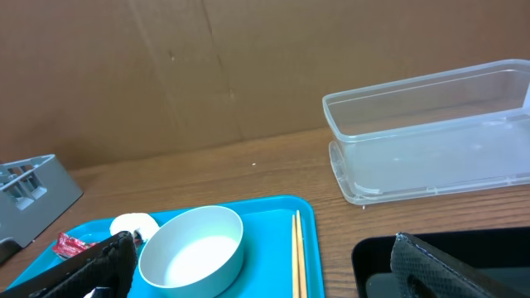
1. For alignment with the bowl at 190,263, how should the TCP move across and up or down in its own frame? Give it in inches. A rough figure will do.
Go 4 in left and 8 in down.
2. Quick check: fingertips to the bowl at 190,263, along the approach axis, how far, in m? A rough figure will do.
Roughly 0.17 m ahead of the tips.
